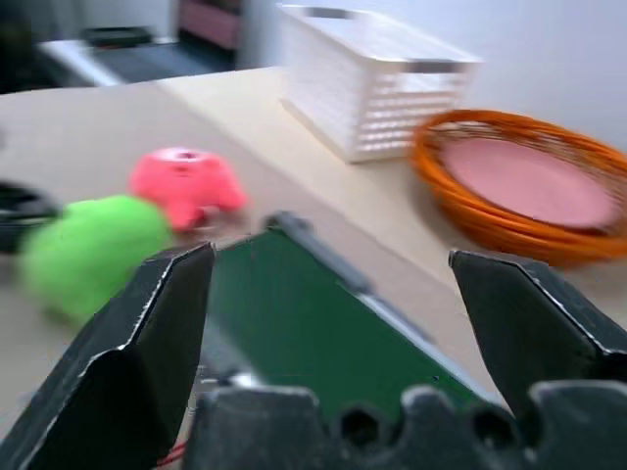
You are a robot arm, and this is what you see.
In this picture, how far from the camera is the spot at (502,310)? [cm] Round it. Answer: Somewhere near 8 cm.
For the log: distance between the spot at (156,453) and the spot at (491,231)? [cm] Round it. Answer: roughly 33 cm
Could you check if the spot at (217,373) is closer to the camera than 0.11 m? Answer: Nope
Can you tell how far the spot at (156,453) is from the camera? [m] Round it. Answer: The depth is 0.07 m.
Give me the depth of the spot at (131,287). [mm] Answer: Maybe 68 mm.
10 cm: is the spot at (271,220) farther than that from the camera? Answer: Yep
